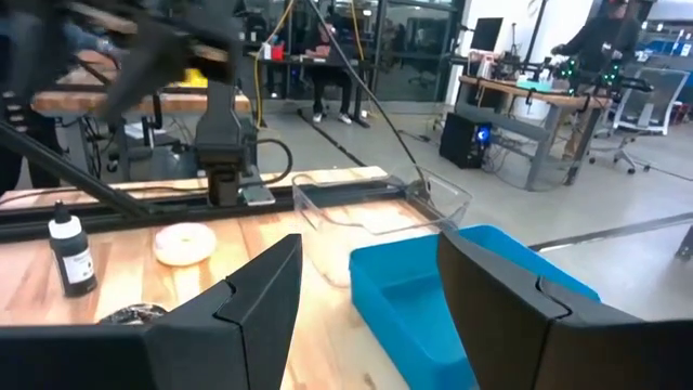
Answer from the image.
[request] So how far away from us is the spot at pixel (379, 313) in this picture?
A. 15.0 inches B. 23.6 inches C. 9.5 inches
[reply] A
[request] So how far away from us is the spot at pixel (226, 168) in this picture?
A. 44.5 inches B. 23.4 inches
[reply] B
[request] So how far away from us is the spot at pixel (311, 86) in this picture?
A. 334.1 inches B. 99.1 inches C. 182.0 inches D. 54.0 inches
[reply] C
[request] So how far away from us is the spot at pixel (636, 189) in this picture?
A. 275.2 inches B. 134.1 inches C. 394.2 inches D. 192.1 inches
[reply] B
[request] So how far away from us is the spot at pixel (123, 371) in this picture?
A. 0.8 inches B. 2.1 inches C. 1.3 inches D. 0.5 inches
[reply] C
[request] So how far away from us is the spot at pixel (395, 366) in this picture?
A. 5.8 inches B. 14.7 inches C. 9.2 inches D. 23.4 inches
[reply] B
